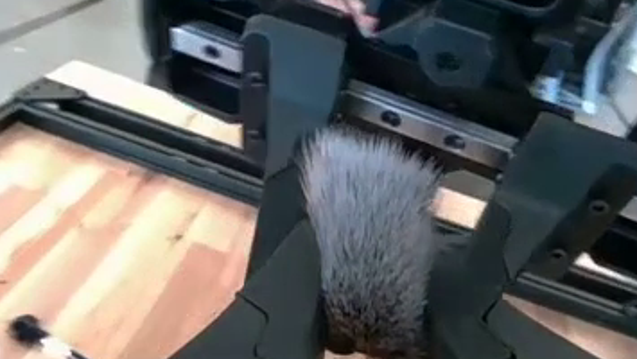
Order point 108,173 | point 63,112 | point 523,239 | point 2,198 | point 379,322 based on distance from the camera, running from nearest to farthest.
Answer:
point 379,322, point 523,239, point 2,198, point 108,173, point 63,112

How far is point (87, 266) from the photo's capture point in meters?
0.487

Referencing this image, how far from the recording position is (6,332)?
0.411 metres

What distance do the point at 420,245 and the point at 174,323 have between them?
1.354ft

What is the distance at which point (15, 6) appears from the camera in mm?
2887

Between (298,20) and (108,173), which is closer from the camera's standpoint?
(298,20)

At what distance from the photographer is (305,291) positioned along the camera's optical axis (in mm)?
77

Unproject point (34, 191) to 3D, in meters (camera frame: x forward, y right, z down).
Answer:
(0.544, -0.269, 0.011)

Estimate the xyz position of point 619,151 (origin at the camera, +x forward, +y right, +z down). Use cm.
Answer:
(13.7, 7.0, -0.7)

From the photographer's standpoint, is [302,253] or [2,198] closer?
[302,253]

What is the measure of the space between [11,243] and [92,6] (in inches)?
120.37

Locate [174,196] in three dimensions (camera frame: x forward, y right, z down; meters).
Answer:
(0.599, -0.148, 0.017)

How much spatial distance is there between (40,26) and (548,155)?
309.0cm

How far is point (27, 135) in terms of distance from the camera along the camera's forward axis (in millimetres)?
615

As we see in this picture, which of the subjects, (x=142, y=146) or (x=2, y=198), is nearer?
(x=2, y=198)

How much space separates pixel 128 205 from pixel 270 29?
45.5cm

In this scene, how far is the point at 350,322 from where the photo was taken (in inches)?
3.20

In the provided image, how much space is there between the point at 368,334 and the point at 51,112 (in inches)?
25.08

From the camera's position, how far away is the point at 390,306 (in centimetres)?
8.1

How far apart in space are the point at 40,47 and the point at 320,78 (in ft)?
9.224

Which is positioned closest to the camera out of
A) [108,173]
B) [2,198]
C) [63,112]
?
[2,198]

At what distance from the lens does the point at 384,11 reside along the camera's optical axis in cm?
16.5

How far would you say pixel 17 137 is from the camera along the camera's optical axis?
60.6 centimetres
